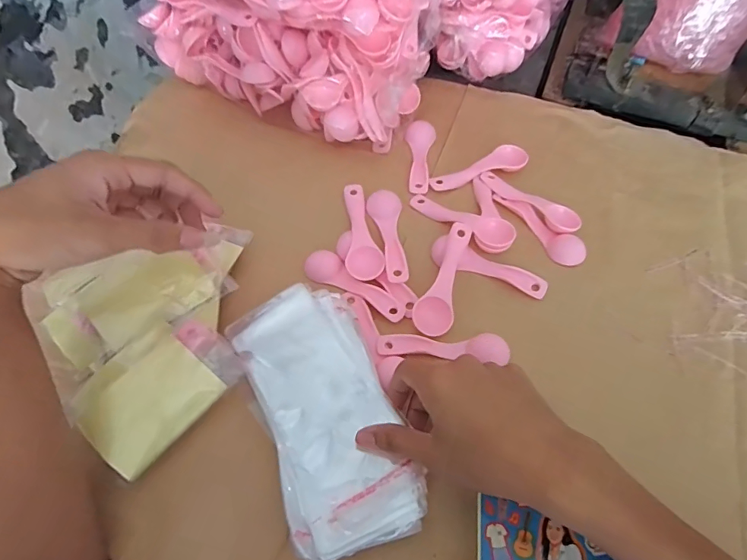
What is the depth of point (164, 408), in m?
0.33
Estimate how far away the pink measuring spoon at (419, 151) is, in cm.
47.7
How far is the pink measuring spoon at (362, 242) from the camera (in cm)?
42.7
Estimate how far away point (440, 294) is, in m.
0.39
